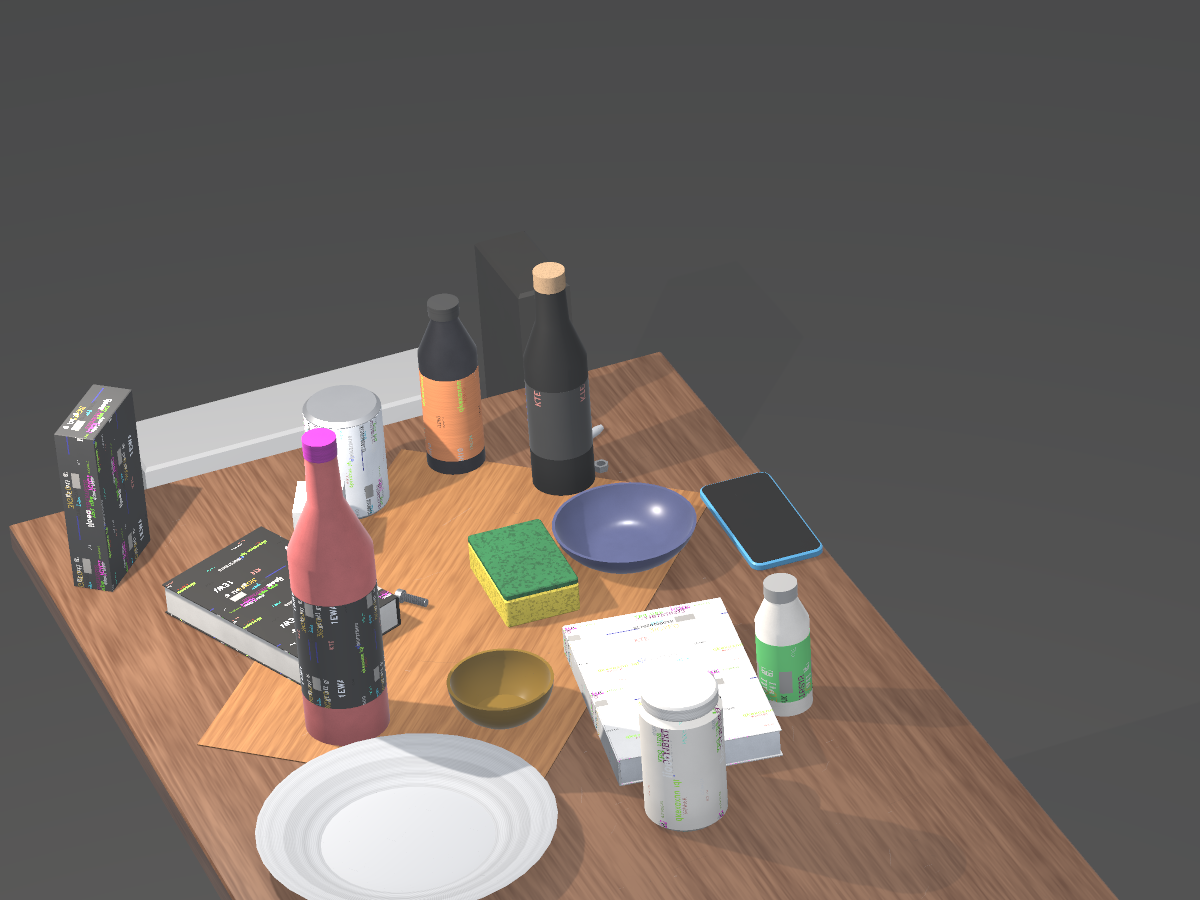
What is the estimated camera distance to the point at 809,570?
16.209 feet

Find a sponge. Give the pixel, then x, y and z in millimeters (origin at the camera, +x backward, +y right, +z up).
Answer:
(524,573), at (-4896, -69, -113)

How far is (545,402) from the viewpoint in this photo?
5.014m

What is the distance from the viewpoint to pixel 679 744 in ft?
14.948

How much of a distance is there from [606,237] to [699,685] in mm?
2822

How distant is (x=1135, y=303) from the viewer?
23.353 ft

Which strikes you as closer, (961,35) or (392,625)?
(392,625)

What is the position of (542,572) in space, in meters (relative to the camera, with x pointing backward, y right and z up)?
(-4.896, -0.053, -0.112)

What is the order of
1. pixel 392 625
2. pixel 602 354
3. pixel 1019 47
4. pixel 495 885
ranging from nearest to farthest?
pixel 495 885 → pixel 392 625 → pixel 602 354 → pixel 1019 47

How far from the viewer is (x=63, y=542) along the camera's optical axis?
5.053 meters

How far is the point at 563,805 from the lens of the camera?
4656 millimetres

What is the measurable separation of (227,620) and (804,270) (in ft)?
8.137

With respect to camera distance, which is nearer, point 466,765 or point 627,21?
point 466,765

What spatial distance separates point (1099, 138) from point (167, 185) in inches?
51.62

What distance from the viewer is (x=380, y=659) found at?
15.510 feet

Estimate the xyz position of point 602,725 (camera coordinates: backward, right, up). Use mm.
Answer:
(-4707, 2, -242)

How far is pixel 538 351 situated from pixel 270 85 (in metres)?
2.838

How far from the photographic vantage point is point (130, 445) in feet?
16.305
